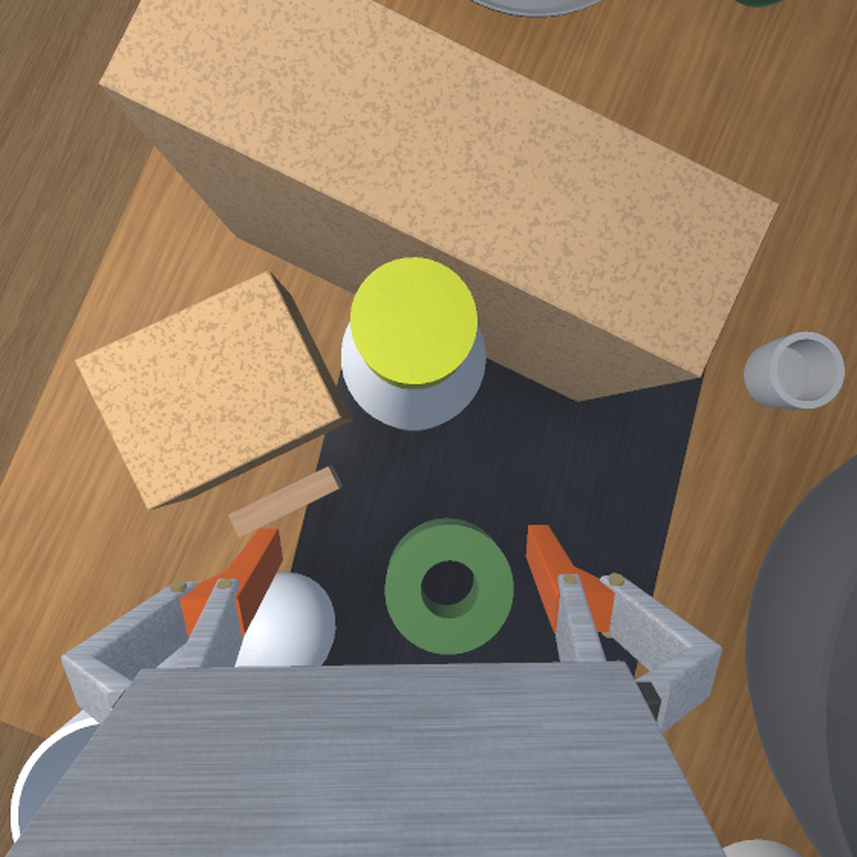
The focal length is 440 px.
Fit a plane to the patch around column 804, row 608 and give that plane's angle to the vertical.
3°
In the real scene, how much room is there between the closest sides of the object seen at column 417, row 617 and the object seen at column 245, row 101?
0.093 m
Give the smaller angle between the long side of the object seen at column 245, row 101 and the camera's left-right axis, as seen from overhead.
25°
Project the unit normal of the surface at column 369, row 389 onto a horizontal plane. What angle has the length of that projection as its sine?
69°
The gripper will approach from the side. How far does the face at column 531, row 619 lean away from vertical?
90°
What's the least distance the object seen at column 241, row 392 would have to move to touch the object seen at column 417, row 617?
0.074 m
